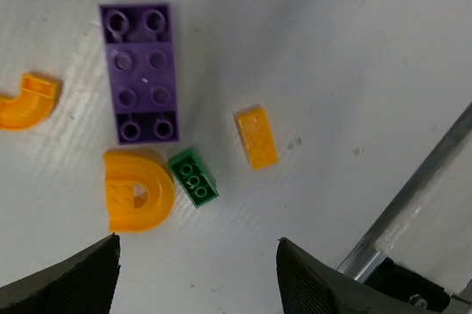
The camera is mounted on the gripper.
A vertical line starts at the photo's centre and slides sideways. To reach a side edge without ever crossing the flat purple eight-stud plate @ (140,72), which way should it slide, left or right?
right
Which way should the camera pan to bring the flat purple eight-stud plate @ (140,72) to the centre of the view, right or left?
left
